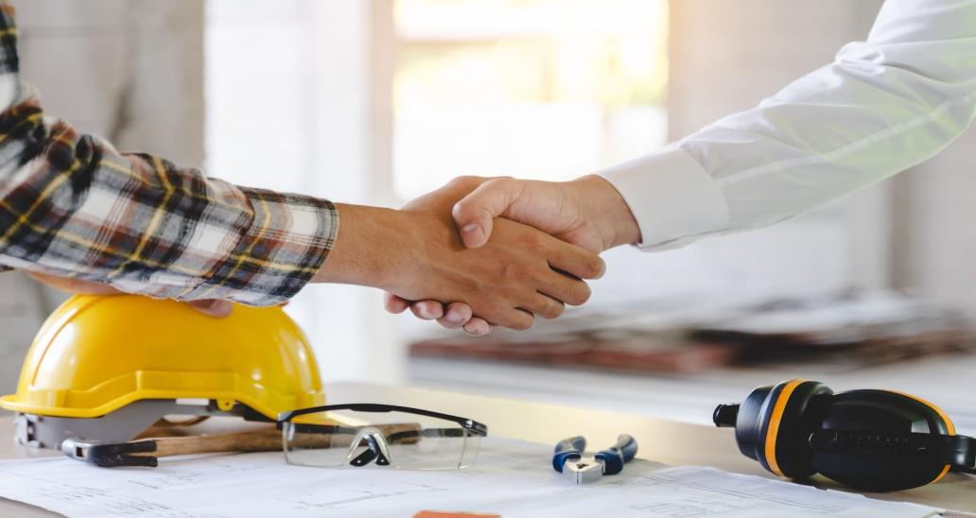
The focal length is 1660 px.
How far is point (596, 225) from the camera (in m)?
1.449
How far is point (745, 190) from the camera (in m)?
1.446
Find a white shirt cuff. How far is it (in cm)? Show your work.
Pixel: (670, 198)
Edges: (611, 168), (724, 227)
Apparent size = sqrt((724 - 611)**2 + (227 - 168)**2) = 127 px
Real size ~ 11.1 cm
Depth = focal length * real size / apparent size = 1660 * 11.1 / 127 = 145.1 cm
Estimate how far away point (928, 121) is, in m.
1.432
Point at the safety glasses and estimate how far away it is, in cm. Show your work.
Pixel: (379, 437)
Edges: (282, 433), (479, 440)
Apparent size = sqrt((479 - 282)**2 + (440 - 433)**2) = 197 px
Real size ~ 14.2 cm
Depth = focal length * real size / apparent size = 1660 * 14.2 / 197 = 119.7 cm
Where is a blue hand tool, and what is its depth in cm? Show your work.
Pixel: (593, 463)
Edges: (552, 463), (636, 454)
Apparent size = sqrt((636 - 552)**2 + (463 - 454)**2) = 84 px
Real size ~ 5.8 cm
Depth = focal length * real size / apparent size = 1660 * 5.8 / 84 = 114.6 cm
